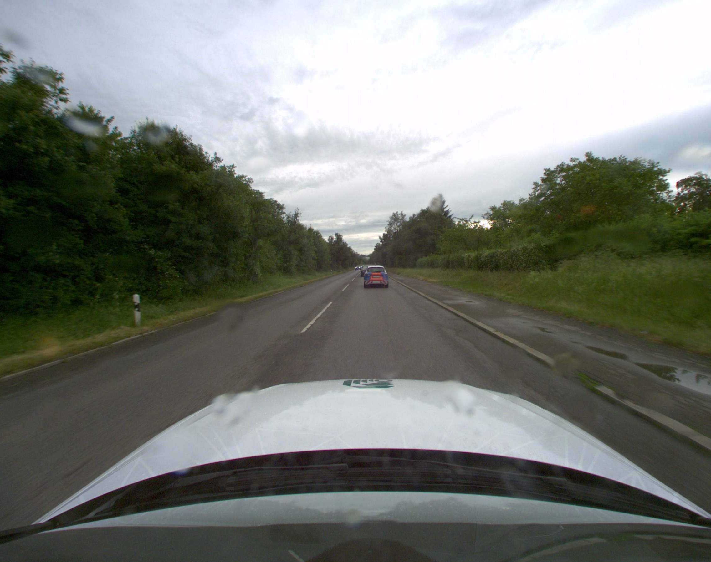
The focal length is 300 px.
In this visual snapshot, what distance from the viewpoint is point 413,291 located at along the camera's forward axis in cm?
1692

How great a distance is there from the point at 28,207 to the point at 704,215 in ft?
71.0

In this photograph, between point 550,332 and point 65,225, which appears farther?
point 65,225

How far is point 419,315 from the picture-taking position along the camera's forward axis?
929 cm

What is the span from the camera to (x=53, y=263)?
917cm

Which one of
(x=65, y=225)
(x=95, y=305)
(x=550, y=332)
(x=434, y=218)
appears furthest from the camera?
(x=434, y=218)

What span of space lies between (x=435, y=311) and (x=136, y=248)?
14.1 m

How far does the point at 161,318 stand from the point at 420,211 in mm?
49752

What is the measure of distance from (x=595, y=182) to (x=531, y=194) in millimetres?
5464

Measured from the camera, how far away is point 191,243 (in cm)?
1487

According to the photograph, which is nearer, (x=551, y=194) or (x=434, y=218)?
(x=551, y=194)

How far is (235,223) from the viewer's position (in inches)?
700

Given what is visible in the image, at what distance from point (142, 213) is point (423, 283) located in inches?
692

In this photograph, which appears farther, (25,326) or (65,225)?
(65,225)

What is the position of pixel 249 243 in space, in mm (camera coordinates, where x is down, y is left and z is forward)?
(-3294, 9295, 27057)

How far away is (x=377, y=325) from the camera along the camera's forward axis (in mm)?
7871

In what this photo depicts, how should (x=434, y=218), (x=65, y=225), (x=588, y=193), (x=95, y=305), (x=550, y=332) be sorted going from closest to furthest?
(x=550, y=332), (x=65, y=225), (x=95, y=305), (x=588, y=193), (x=434, y=218)

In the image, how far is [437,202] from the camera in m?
62.5

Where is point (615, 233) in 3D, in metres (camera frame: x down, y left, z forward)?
(-2.05, -11.46, 12.92)

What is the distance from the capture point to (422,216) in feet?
181

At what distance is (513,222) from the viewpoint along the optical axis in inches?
1291

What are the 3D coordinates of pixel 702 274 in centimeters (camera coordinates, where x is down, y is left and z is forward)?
(-16, -894, 755)

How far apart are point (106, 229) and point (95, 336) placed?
631cm
